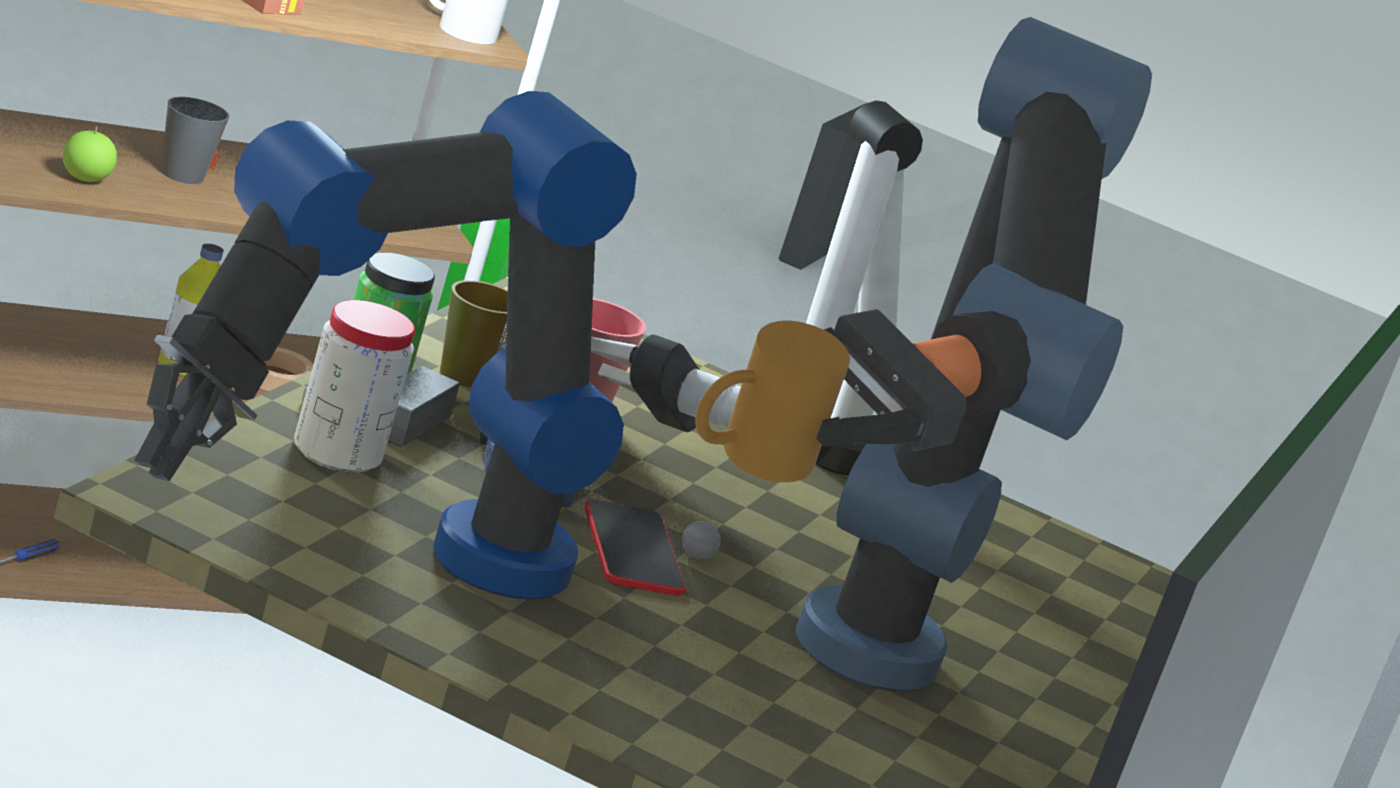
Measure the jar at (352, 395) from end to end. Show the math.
Actual size ≈ 15.7 cm
Endpoints: (332, 469), (377, 304)
Size in the image = √((377 - 332)² + (469 - 304)²) = 171 px
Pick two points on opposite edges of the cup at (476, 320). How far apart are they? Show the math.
Actual size ≈ 11.0 cm
Endpoints: (466, 386), (482, 282)
Size in the image = √((482 - 466)² + (386 - 282)²) = 105 px
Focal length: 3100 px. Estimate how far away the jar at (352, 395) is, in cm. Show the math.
Distance = focal length × actual size / size in the image = 3100 × 15.7 / 171 = 284.6 cm
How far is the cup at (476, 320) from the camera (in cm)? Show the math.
Distance = focal length × actual size / size in the image = 3100 × 11.0 / 105 = 324.8 cm
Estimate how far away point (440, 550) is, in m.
2.736
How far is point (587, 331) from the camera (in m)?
2.654
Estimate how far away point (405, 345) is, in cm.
282.0
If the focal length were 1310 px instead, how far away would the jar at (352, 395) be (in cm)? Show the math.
Distance = focal length × actual size / size in the image = 1310 × 15.7 / 171 = 120.3 cm
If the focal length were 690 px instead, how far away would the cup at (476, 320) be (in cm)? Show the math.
Distance = focal length × actual size / size in the image = 690 × 11.0 / 105 = 72.3 cm
